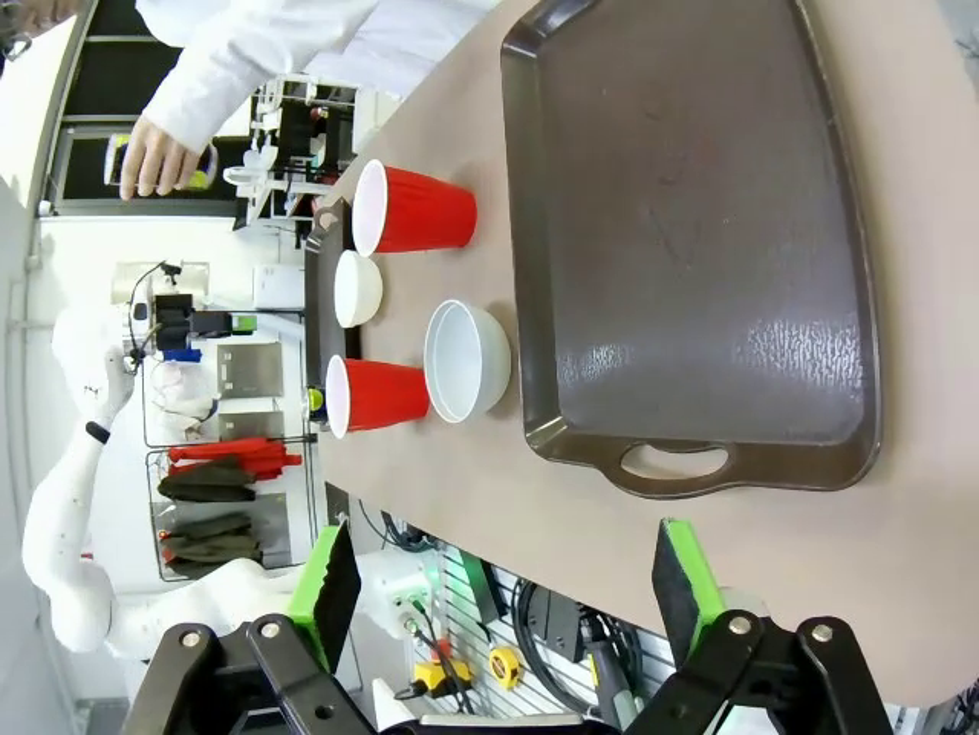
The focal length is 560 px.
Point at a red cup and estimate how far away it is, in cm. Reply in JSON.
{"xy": [406, 210], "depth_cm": 49.7}
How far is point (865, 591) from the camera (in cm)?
22.9
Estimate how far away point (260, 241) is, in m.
3.991
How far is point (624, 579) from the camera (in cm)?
38.7
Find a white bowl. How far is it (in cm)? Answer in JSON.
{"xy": [358, 287], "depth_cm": 74.5}
